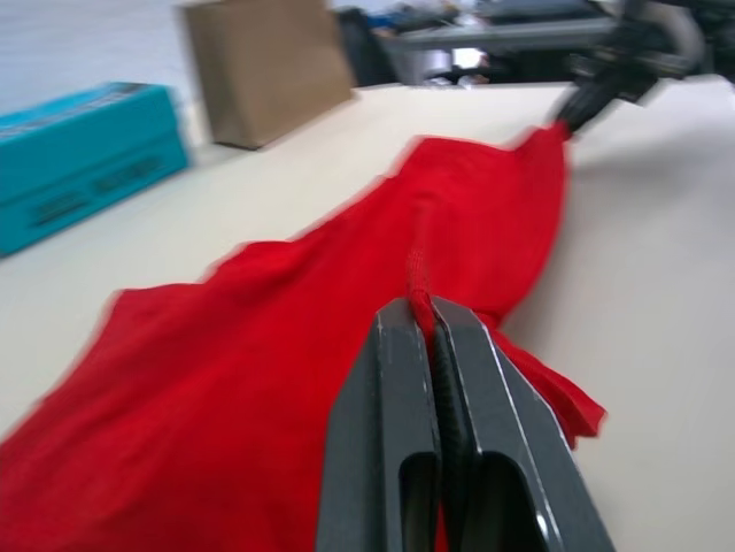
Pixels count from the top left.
[request] How far does the camera sit from the spot at (x=156, y=533)?
[reply] approx. 0.133 m
[request] Judging from the image, how far is the spot at (x=79, y=176) from the spot at (x=156, y=533)?
[reply] approx. 0.384 m
[request] i need the depth for the spot at (x=79, y=176)
[reply] approx. 0.412 m
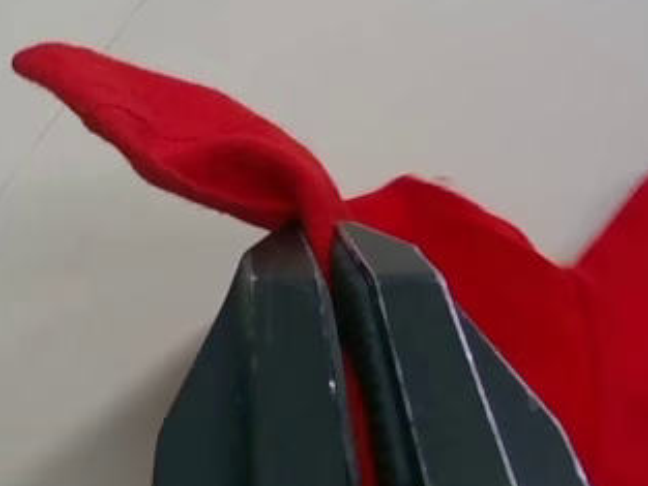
[request] How far does the camera sit from the spot at (x=284, y=201)?
[reply] approx. 0.096 m
[request] Judging from the image, how far is the pinched red cloth @ (x=189, y=135) from the spot at (x=574, y=263)?
[reply] approx. 0.097 m
[request] i need the depth for the pinched red cloth @ (x=189, y=135)
[reply] approx. 0.102 m
